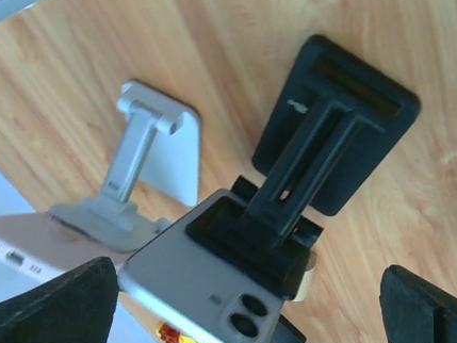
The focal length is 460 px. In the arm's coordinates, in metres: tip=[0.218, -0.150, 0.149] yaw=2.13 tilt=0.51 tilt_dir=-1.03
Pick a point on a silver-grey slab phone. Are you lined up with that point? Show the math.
Silver-grey slab phone: at (181, 279)
Where the gripper would land: (388, 64)
Offset right in the image: about -0.039 m
Offset up in the image: about -0.047 m
Image right, in the arm's axes = (cos(yaw), sin(yaw)) = (cos(2.13), sin(2.13)) = (-0.531, 0.848)
Image up, in the arm's axes = (-sin(yaw), cos(yaw)) = (-0.848, -0.531)
Move = offset right * image right + offset up * image up = -0.039 * (-0.531, 0.848) + (-0.047) * (-0.848, -0.531) = (0.061, -0.008) m
New position = tip + move = (0.218, -0.150) + (0.061, -0.008) = (0.279, -0.158) m
Length of the move = sqrt(0.061^2 + (-0.008)^2) = 0.062 m
Lined up (within 0.02 m)? 0.062 >= 0.02, so no
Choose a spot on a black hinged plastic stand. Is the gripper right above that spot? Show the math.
Black hinged plastic stand: at (352, 98)
Where the gripper would land: (388, 64)
Offset right in the image: about -0.008 m
Offset up in the image: about -0.009 m
Image right, in the arm's axes = (cos(yaw), sin(yaw)) = (cos(2.13), sin(2.13)) = (-0.531, 0.848)
Image up, in the arm's axes = (-sin(yaw), cos(yaw)) = (-0.848, -0.531)
Move = offset right * image right + offset up * image up = -0.008 * (-0.531, 0.848) + (-0.009) * (-0.848, -0.531) = (0.012, -0.002) m
New position = tip + move = (0.218, -0.150) + (0.012, -0.002) = (0.230, -0.152) m
Length of the move = sqrt(0.012^2 + (-0.002)^2) = 0.012 m
Lined up (within 0.02 m)? 0.012 < 0.02, so yes
